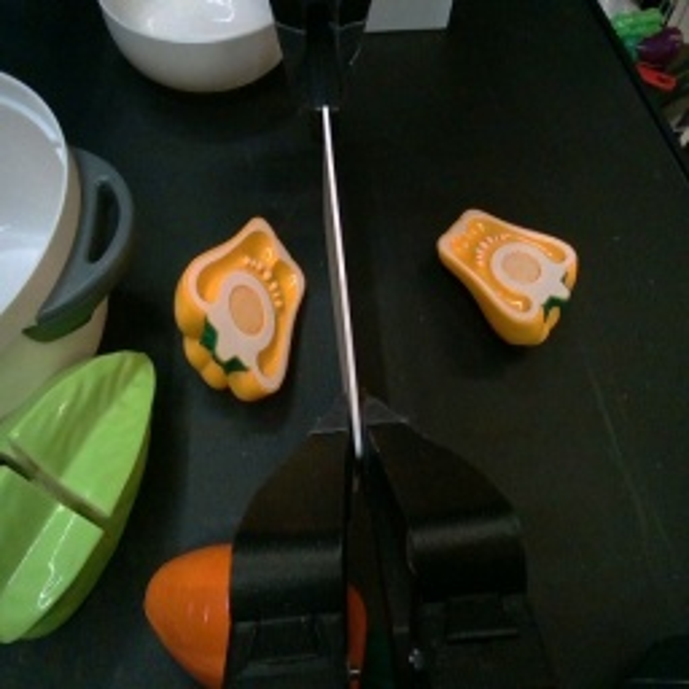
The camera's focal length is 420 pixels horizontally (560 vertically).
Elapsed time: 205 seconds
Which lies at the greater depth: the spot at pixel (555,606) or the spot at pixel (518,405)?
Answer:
spot at pixel (518,405)
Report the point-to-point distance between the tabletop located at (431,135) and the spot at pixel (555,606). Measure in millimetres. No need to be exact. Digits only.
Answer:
207
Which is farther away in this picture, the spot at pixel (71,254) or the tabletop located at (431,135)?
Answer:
tabletop located at (431,135)
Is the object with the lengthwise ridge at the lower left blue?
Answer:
No, it's green.
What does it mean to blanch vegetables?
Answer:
Boil them briefly, then cool them quickly.
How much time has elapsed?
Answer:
205 seconds
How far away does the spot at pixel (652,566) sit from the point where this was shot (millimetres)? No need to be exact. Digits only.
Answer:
172
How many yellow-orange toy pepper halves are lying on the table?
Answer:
There are two toy pepper halves.
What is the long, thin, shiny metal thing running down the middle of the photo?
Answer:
It looks like the blade of a knife.
